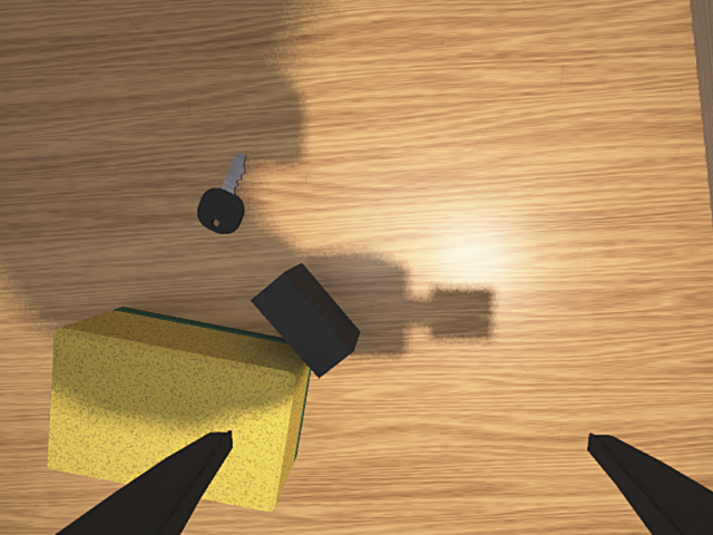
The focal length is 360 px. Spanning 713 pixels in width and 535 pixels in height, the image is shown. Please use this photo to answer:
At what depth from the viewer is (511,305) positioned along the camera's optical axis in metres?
0.18

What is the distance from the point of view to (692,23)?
14.9 centimetres

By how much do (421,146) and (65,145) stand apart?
0.576 feet

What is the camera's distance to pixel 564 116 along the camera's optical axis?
161 millimetres

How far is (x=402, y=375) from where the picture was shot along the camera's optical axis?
0.621 feet

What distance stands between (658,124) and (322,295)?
6.99 inches

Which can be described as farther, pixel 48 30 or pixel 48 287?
pixel 48 287

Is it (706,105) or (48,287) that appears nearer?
(706,105)

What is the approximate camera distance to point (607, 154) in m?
0.16

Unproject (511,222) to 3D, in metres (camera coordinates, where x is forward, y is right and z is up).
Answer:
(0.171, 0.077, 0.022)

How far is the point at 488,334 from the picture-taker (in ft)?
0.59

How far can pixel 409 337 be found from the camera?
186mm

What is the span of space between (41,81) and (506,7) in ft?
0.73

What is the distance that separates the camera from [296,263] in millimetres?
188

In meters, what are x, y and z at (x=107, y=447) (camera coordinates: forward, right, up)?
(0.171, -0.108, -0.080)

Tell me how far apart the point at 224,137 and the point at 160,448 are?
14.5 cm
